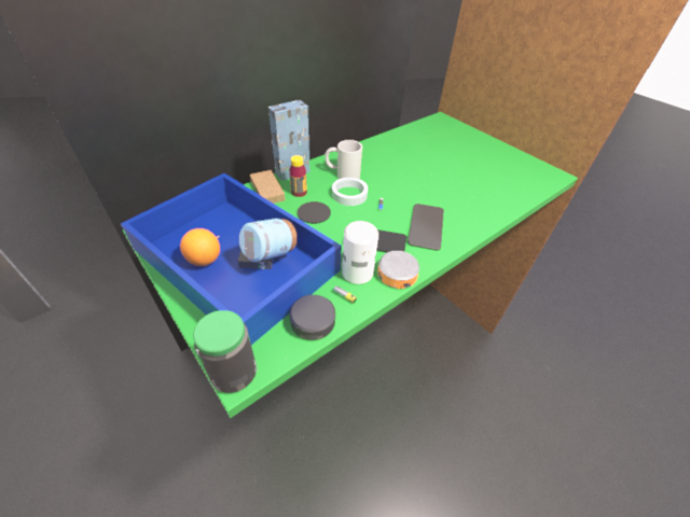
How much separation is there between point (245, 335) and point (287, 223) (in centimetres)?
28.8

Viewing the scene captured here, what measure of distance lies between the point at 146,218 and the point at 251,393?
1.486 ft

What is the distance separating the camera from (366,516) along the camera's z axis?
1.182 metres

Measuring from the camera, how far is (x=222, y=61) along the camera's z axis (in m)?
0.987

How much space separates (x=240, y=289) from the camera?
749 millimetres

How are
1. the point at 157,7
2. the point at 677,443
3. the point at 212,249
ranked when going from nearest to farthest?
the point at 212,249, the point at 157,7, the point at 677,443

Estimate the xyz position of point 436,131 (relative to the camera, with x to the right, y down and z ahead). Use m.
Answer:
(0.311, -0.433, 1.264)

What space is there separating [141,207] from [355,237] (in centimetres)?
73.3

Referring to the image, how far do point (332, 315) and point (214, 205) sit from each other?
0.455 metres

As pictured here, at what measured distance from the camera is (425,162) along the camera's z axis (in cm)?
112.4

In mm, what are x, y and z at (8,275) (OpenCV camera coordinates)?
(-1347, 67, 1479)

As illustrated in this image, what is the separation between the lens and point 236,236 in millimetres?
858

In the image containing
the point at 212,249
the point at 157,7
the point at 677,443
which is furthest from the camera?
the point at 677,443

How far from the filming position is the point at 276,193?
94.6 cm

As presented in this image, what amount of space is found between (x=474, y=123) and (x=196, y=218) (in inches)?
38.27

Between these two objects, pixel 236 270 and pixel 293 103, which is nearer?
pixel 236 270

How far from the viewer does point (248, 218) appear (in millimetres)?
905

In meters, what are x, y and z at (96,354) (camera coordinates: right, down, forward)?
(-1.031, 0.400, 1.536)

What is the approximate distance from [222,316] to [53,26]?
28.01 inches

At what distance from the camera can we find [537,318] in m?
1.755

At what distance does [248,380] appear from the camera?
1.963 feet

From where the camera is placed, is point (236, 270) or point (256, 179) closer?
point (236, 270)

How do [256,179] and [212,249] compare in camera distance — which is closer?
[212,249]
